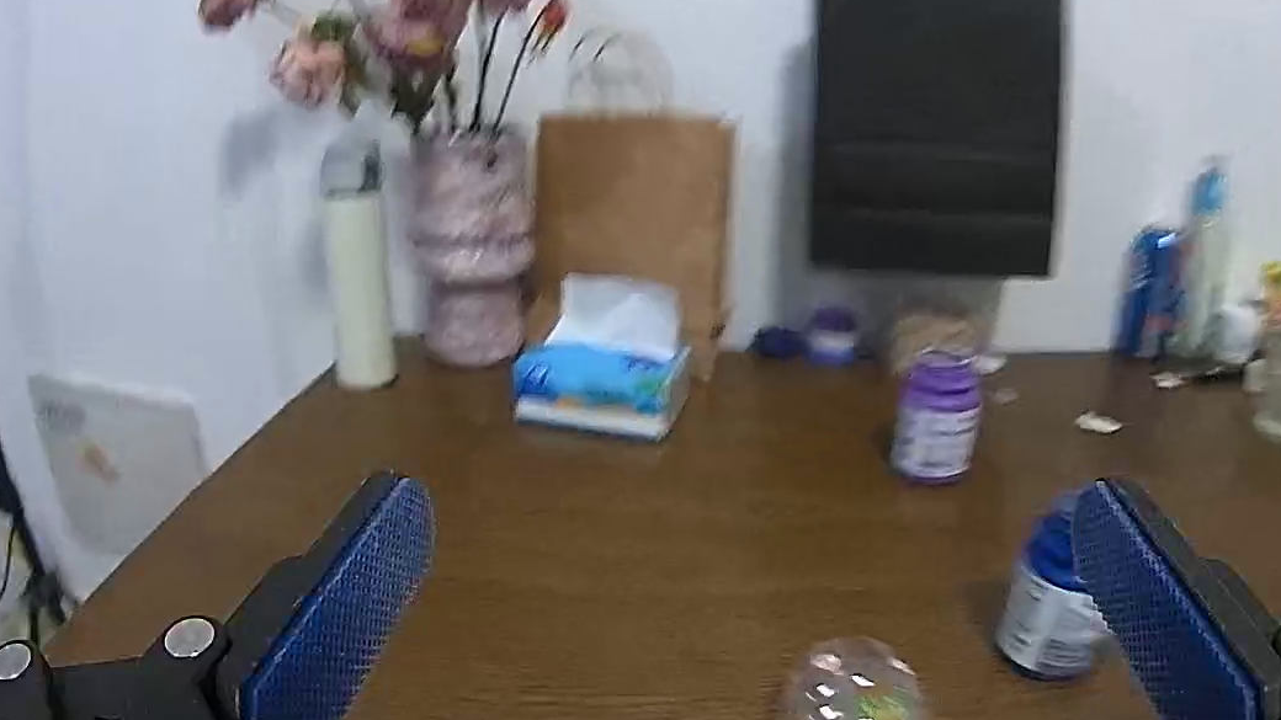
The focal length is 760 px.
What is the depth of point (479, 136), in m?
0.69
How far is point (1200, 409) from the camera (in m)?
0.70
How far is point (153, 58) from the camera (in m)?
0.74
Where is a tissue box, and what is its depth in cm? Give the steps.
Location: (573, 387)
Opposite edges: (599, 431), (602, 347)
Size in the image = √((602 - 599)² + (431 - 347)²) = 84 px
Real size ≈ 7.1 cm
Depth = focal length · real size / size in the image = 760 · 7.1 / 84 = 64.2 cm
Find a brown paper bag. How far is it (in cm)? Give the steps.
Location: (634, 192)
Opposite edges: (536, 240), (727, 247)
Size in the image = √((727 - 536)² + (247 - 240)²) = 191 px
Real size ≈ 20.2 cm
Depth = focal length · real size / size in the image = 760 · 20.2 / 191 = 80.4 cm
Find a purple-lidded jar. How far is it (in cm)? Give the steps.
Location: (936, 431)
Opposite edges: (898, 411), (979, 424)
Size in the image = √((979 - 898)² + (424 - 411)²) = 82 px
Real size ≈ 6.4 cm
Depth = focal length · real size / size in the image = 760 · 6.4 / 82 = 59.3 cm
